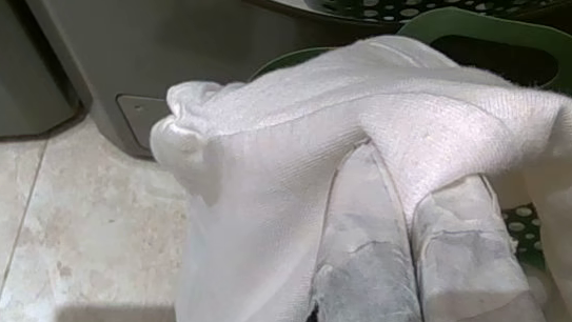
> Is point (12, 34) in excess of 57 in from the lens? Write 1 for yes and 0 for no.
0
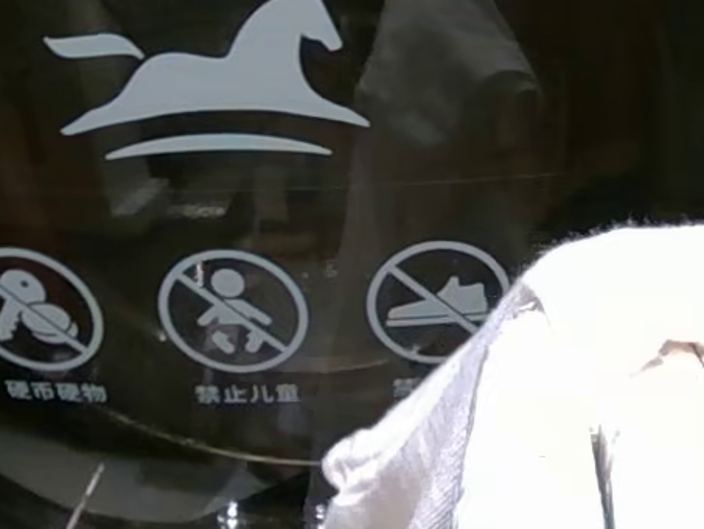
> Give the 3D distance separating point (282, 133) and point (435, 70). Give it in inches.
~2.2 in
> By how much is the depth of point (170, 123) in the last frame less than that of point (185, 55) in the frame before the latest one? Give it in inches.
11.8 in
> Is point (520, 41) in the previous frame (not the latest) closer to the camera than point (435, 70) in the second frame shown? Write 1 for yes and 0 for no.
0
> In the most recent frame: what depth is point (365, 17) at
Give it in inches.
~12.8 in
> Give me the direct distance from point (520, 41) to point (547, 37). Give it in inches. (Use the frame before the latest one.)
~0.7 in
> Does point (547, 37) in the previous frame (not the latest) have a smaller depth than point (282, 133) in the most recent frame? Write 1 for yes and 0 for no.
0
